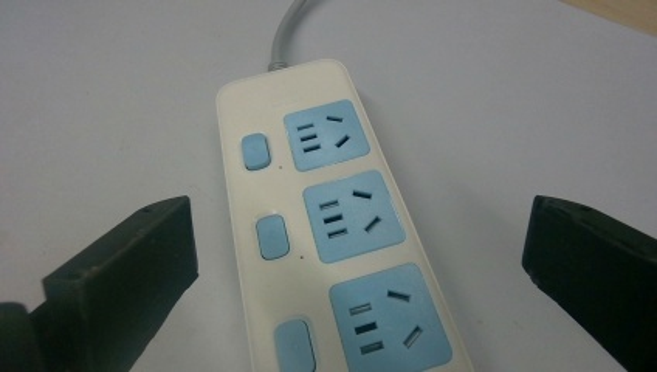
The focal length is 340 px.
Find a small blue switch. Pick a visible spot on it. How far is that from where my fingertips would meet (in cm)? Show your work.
Where the fingertips would meet: pixel (354, 211), depth ≈ 11.2 cm
Small blue switch: pixel (254, 143), depth ≈ 15.3 cm
Ahead = object depth - fingertip depth = 15.3 - 11.2 = 4.1 cm
Right of the fingertips ≈ -4.2 cm
Down from the fingertips ≈ -2.8 cm
Distance = √(ahead² + right² + down²) = √(4.1² + (-4.2)² + (-2.8)²) = 6.5 cm
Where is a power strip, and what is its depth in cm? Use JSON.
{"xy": [346, 307], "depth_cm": 11.8}
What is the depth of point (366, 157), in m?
0.147
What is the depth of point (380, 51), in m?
0.221
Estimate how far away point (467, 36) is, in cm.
22.2
